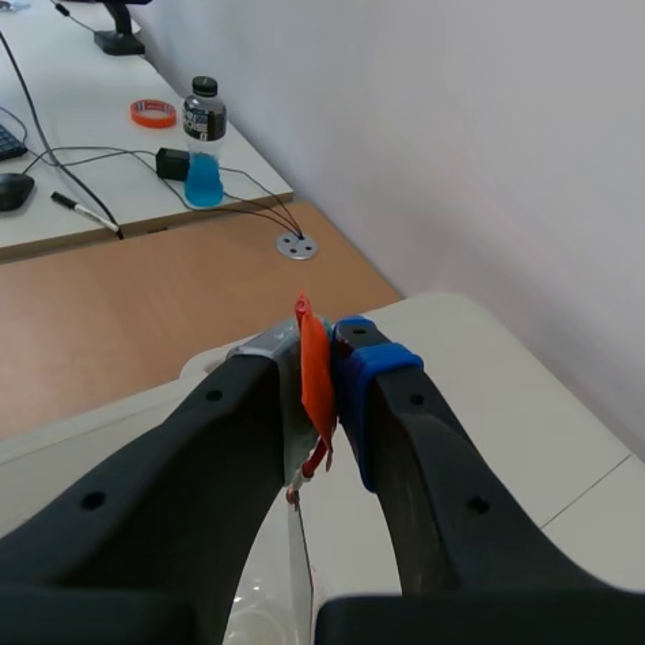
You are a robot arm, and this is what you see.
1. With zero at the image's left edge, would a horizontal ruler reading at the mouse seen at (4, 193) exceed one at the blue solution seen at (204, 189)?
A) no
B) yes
A)
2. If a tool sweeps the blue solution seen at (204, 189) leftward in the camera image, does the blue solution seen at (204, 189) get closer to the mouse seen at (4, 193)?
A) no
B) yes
B)
